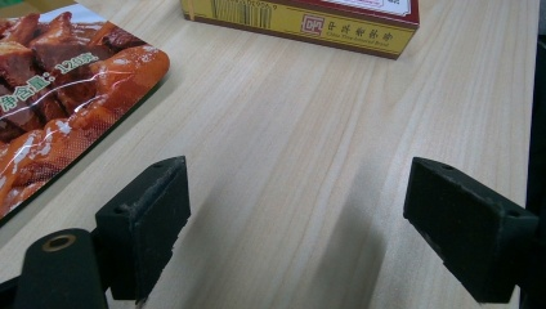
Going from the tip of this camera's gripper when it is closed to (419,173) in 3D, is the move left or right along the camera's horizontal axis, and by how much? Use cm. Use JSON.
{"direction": "right", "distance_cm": 3.6}

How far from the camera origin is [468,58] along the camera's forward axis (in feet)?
0.523

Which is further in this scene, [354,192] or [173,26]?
[173,26]

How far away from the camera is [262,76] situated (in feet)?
0.470

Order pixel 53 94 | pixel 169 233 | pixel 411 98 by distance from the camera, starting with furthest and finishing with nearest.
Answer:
pixel 411 98 → pixel 53 94 → pixel 169 233

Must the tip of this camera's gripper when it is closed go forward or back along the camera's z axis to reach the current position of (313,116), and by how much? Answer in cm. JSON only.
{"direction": "forward", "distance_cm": 2.2}

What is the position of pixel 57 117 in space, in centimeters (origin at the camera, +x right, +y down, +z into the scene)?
(-9.1, -1.6, 11.7)

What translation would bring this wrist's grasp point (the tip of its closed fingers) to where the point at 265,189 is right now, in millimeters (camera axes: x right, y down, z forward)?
(-13, 7, 5)

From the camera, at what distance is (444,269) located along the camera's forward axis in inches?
4.27

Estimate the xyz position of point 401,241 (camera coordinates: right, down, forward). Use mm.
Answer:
(52, 35, 112)

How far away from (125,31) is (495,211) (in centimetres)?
16.6

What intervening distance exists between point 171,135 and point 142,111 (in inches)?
0.78

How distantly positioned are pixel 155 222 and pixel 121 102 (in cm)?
7.9

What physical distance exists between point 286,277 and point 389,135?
8.0 centimetres

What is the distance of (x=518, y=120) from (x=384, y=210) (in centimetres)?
9.3

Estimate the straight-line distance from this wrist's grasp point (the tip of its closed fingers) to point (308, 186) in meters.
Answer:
0.011

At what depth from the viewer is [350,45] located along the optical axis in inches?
5.97

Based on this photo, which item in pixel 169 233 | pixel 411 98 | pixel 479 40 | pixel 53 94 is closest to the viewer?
pixel 169 233

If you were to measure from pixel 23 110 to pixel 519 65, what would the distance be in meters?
0.251

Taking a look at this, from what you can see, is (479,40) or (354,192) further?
(479,40)

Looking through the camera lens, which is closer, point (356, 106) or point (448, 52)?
point (356, 106)

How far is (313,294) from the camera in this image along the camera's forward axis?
0.336 ft

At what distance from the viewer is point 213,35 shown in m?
0.153

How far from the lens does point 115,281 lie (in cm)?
6.2

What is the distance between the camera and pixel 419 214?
0.284 ft

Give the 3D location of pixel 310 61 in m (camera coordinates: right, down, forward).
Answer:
(0.020, -0.050, 0.150)

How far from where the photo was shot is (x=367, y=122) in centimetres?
13.6
